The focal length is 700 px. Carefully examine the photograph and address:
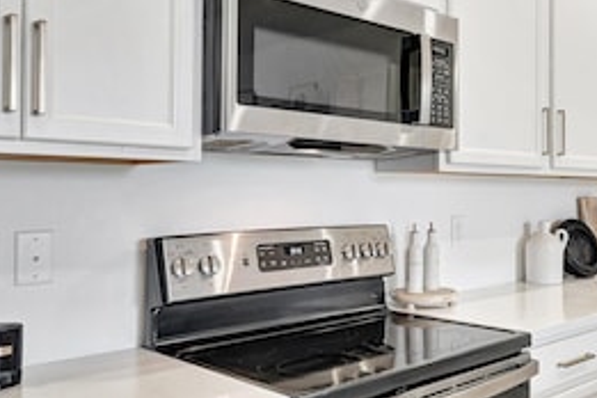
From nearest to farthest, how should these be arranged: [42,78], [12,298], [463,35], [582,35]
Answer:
[42,78]
[12,298]
[463,35]
[582,35]

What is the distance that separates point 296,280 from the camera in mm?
2028

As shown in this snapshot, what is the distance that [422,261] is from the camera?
7.68 ft

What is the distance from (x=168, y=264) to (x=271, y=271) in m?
0.29

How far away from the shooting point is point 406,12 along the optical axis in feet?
6.29

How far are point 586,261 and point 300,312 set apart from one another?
1.52 m

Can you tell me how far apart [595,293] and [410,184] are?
82 cm

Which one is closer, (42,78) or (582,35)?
(42,78)

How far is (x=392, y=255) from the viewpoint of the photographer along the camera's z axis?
2255 mm

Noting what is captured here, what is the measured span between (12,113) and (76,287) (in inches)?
19.9

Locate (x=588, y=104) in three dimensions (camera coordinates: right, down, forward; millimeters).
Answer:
(1127, -373, 2561)

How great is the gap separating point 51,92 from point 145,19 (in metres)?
0.25

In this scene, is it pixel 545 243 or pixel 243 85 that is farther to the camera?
pixel 545 243

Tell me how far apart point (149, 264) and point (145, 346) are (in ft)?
0.66

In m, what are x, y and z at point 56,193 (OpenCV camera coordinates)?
(-0.52, -0.01, 1.77)

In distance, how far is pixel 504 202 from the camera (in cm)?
270

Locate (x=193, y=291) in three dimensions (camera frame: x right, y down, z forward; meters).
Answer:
(-0.24, 0.23, 1.85)

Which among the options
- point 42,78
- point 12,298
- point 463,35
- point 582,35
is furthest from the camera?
point 582,35

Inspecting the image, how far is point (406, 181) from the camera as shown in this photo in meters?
2.38

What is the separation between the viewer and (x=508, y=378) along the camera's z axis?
172cm

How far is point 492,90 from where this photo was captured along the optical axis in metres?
2.23

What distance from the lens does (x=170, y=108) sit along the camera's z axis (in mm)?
1615

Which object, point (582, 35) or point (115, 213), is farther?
point (582, 35)
